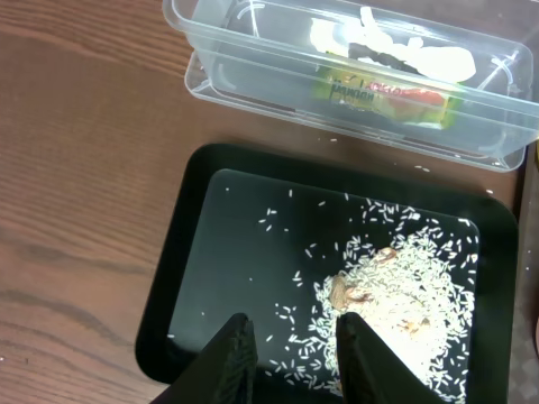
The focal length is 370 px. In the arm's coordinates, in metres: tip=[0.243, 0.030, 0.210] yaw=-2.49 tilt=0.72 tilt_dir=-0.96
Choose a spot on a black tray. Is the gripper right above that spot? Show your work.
Black tray: pixel (239, 259)
Going straight down, the gripper lands at: (280, 309)
Error right in the image: about -0.035 m
Error up in the image: about 0.041 m
Image right, in the arm's axes = (cos(yaw), sin(yaw)) = (cos(-2.49), sin(-2.49)) = (-0.795, -0.606)
Image up, in the arm's axes = (-sin(yaw), cos(yaw)) = (0.606, -0.795)
Move = error right * image right + error up * image up = -0.035 * (-0.795, -0.606) + 0.041 * (0.606, -0.795) = (0.053, -0.011) m
Goal = tip + move = (0.243, 0.030) + (0.053, -0.011) = (0.296, 0.019) m
Length of the move = sqrt(0.053^2 + (-0.011)^2) = 0.054 m
Lined up (within 0.02 m)? 0.054 >= 0.02, so no
